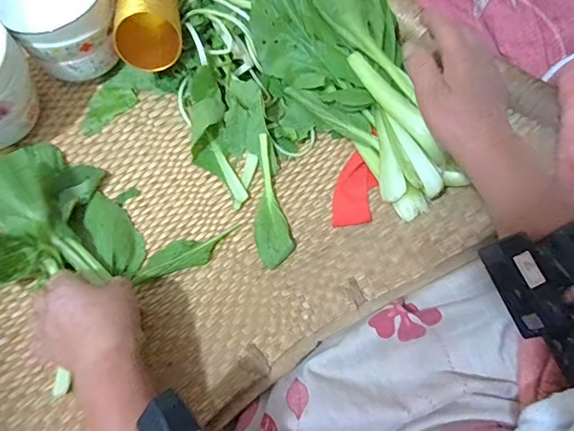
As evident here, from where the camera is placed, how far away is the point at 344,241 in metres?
0.45

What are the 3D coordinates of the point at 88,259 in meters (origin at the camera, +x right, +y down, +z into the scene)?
(-0.197, 0.044, 0.436)

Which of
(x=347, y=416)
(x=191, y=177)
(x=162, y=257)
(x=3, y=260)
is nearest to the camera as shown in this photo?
(x=347, y=416)

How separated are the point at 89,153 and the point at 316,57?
29.8cm

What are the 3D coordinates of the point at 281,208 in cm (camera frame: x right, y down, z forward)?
(-0.7, -0.8, 48.8)

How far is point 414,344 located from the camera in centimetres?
38.7

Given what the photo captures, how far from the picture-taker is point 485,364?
0.38m

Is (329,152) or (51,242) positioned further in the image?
(329,152)

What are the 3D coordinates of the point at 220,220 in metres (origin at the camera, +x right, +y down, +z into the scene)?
(-0.074, 0.005, 0.487)

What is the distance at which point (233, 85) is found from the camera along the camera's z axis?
1.661ft

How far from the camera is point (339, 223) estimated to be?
45.9 centimetres

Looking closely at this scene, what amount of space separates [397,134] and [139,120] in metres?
0.31

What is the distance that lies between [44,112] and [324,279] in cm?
41.6

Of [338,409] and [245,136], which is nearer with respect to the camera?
[338,409]

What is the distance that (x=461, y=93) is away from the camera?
348mm

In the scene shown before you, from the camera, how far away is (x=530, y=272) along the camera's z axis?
0.31 metres

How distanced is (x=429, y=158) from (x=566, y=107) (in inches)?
4.88

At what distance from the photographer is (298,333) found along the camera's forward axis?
0.40 m

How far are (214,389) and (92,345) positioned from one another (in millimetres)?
109

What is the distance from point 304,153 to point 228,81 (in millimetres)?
122

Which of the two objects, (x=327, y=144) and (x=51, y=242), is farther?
(x=327, y=144)

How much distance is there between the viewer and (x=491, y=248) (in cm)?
32.1

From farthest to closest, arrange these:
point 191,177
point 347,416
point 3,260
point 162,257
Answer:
point 191,177 > point 162,257 > point 3,260 > point 347,416
